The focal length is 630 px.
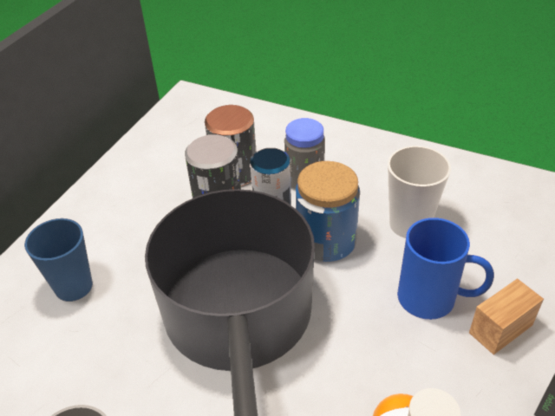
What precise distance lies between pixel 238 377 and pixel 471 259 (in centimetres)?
32.0

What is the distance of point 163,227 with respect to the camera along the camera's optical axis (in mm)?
783

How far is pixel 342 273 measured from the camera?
856mm

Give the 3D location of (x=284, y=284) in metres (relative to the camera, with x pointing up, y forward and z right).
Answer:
(-0.102, 0.841, 0.009)

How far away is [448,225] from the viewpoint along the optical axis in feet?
2.532

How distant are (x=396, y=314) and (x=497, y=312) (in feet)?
0.413

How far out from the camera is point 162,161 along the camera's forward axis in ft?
3.411

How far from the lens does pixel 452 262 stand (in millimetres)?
723

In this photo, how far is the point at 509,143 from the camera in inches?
98.02

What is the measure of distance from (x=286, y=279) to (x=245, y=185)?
0.205 meters

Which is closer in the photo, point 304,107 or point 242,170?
point 242,170

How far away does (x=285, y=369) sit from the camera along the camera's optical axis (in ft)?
2.471

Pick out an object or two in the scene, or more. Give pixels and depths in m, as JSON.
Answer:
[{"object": "block", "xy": [506, 315], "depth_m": 0.732}, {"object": "cup", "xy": [67, 267], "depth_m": 0.784}, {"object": "pot", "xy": [230, 275], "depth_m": 0.856}, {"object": "jar", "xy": [303, 145], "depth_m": 0.910}]

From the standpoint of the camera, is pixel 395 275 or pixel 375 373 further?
pixel 395 275

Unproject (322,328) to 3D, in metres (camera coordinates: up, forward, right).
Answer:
(-0.151, 0.794, 0.056)

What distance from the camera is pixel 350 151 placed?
3.419 ft

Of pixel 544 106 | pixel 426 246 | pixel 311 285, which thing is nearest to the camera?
pixel 311 285

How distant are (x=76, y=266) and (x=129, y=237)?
13.3cm
